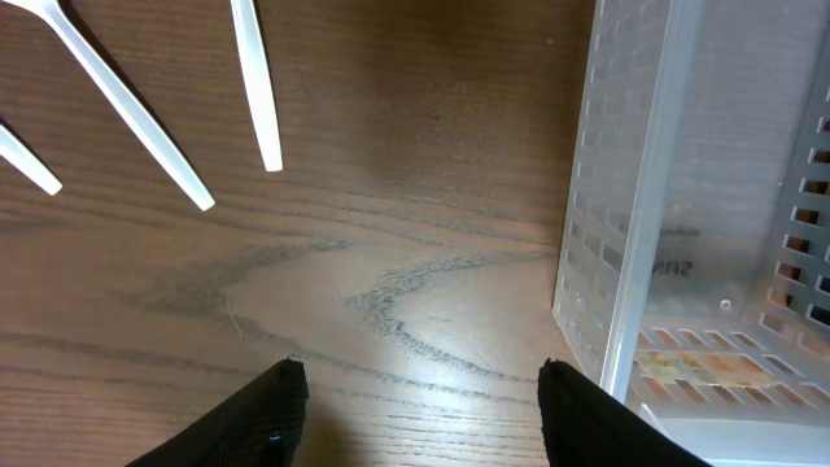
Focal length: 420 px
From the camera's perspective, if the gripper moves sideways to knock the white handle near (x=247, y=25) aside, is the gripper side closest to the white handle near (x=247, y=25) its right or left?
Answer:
Left
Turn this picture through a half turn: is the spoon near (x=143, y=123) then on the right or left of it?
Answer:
Right
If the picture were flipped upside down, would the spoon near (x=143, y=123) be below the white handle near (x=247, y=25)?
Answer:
No
